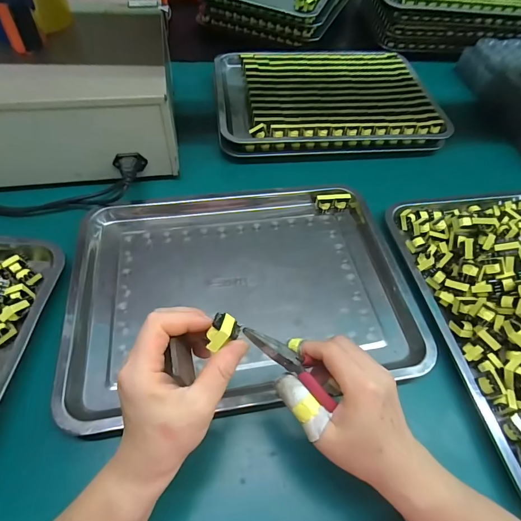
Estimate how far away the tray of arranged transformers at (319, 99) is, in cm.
64.5
